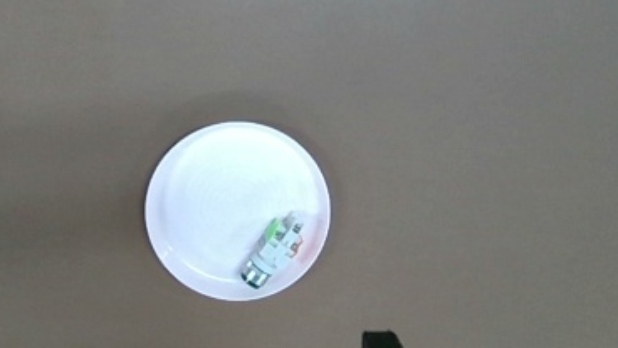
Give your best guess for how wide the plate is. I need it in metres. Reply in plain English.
About 0.185 meters, judging by the image.

